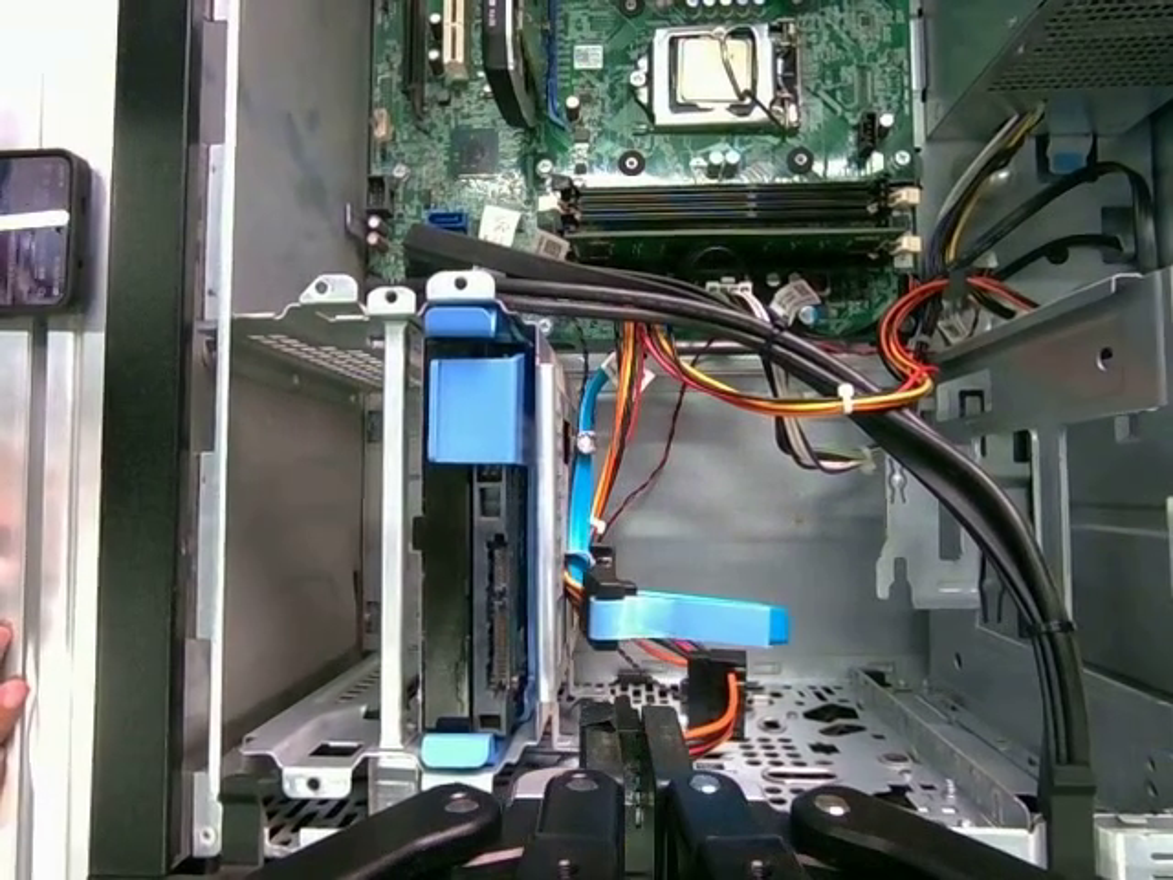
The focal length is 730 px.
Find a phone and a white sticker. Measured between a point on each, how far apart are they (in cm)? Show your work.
Phone: at (43, 182), depth ~ 34.3 cm
White sticker: at (589, 55), depth ~ 32.7 cm
Offset in the image plane ~ 26.6 cm
Depth offset = 34.3 - 32.7 = 1.6 cm
Straight-line distance = sqrt(offset in the image plane**2 + depth offset**2) = sqrt(26.6**2 + 1.6**2) = 26.6 cm
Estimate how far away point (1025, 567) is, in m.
0.194
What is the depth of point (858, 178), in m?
0.315
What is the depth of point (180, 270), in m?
0.169
